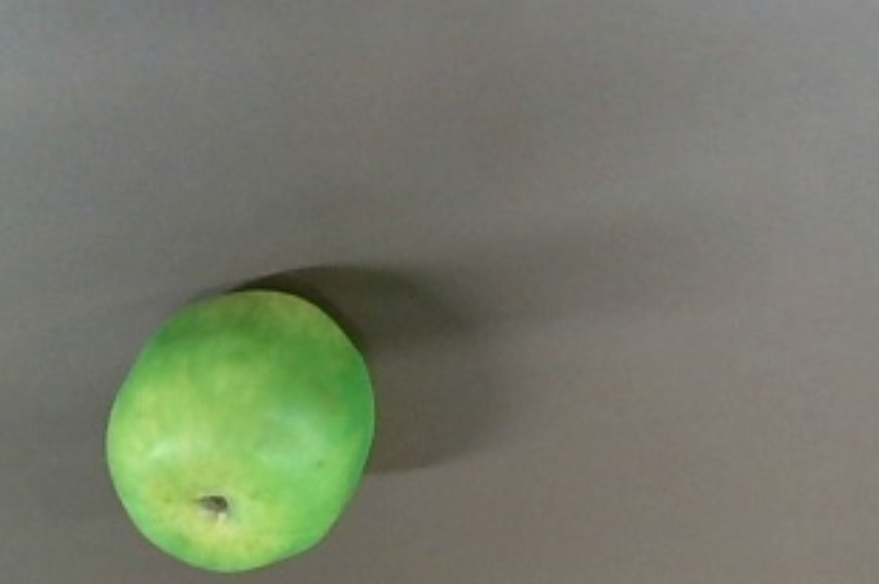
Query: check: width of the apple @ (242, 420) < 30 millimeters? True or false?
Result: False.
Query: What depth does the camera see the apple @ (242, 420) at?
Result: 30.5 centimeters.
